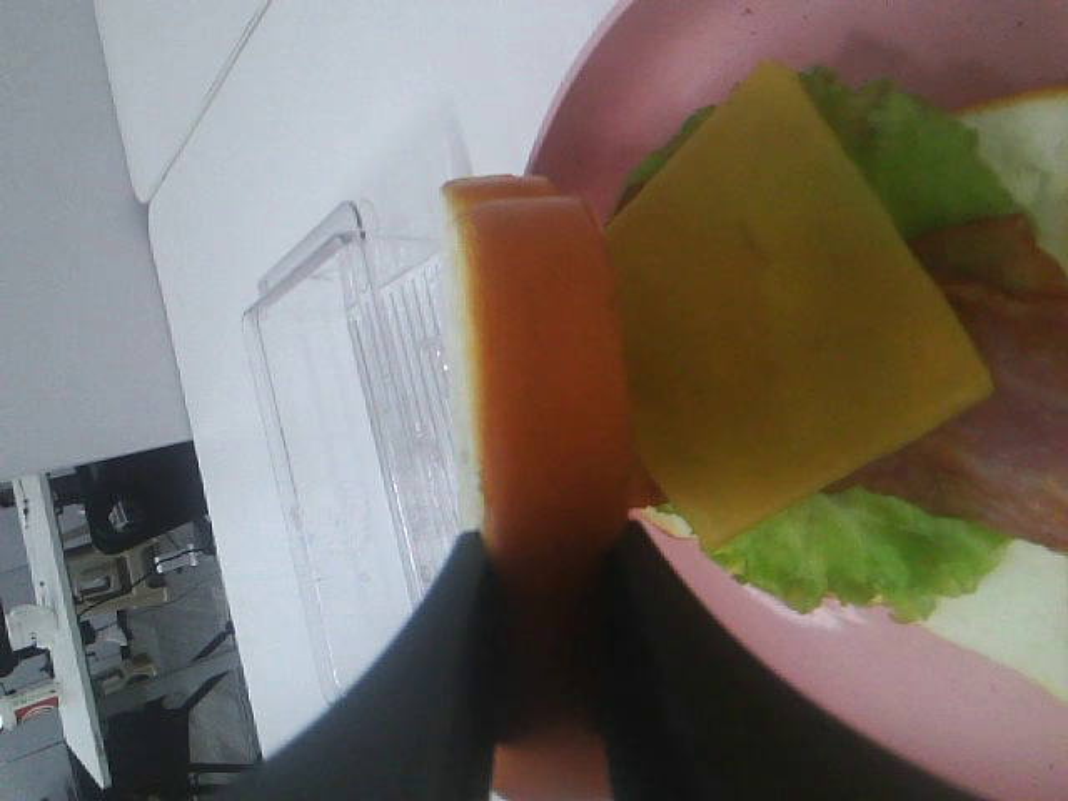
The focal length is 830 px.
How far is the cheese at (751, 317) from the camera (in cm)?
17.9
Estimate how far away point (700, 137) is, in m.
0.18
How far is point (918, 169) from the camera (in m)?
0.15
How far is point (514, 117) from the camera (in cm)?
29.2
